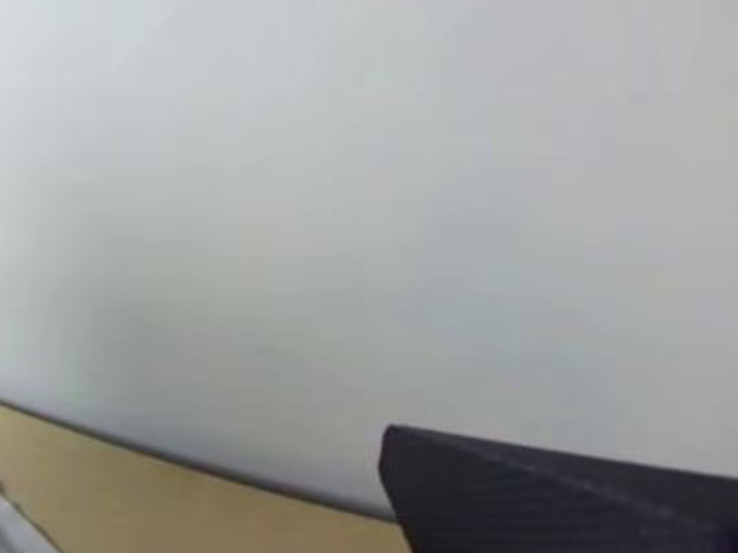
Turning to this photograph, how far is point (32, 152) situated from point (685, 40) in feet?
1.71

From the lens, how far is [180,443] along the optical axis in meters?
0.67

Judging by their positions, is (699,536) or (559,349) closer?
(699,536)

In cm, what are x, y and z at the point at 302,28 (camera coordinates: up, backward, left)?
(16.9, -44.0, 3.9)

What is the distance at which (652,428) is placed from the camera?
556 mm

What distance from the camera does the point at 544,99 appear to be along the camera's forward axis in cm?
43.9

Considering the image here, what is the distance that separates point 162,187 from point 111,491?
30.4 centimetres

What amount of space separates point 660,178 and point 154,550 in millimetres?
514

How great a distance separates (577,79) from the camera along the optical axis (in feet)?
1.40

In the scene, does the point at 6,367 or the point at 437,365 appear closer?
the point at 437,365

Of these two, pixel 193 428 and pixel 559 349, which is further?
pixel 193 428

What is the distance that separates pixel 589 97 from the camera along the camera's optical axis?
1.419 ft

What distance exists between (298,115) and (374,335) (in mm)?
191

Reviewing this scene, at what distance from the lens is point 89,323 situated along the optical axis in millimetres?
606

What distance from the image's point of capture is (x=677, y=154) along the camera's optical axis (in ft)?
1.45

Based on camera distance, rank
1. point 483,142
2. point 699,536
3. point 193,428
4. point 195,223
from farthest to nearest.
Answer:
point 193,428
point 195,223
point 483,142
point 699,536

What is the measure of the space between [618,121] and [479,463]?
16.03 inches

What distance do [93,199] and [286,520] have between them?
342 mm

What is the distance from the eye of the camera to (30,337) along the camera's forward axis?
0.63 m

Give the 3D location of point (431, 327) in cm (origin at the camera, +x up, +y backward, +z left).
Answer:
(-4.1, -54.5, -5.2)

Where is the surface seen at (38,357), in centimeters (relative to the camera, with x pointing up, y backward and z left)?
(-8.7, -64.4, 34.2)

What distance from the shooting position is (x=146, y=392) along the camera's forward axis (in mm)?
636

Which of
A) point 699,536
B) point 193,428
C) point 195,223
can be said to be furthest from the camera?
point 193,428
